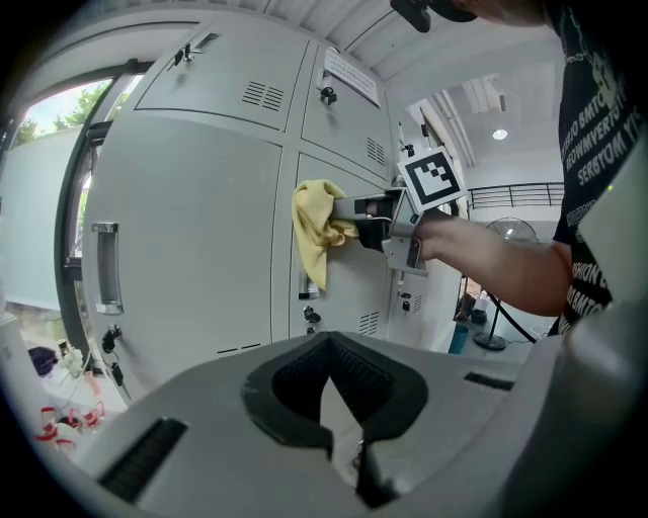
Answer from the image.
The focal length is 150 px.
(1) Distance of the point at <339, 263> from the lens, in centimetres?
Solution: Around 29.6 cm.
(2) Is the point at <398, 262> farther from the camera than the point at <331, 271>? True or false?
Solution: False.
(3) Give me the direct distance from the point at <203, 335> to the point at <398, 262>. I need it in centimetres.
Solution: Around 28.9 cm.
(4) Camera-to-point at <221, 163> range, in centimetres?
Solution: Around 16.7 cm.
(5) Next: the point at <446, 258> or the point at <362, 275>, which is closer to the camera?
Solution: The point at <446, 258>.
